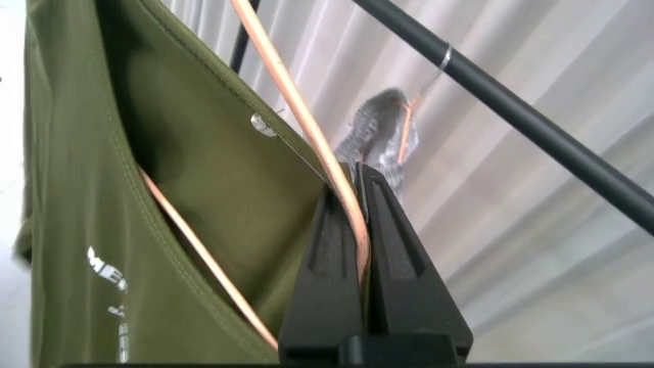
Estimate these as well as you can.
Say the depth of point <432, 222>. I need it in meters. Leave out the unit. 1.17
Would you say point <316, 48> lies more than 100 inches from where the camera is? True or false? False
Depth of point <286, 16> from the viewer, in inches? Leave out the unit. 55
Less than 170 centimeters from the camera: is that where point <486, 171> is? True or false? True
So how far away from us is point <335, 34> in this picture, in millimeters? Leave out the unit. 1272
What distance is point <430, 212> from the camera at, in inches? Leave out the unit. 46
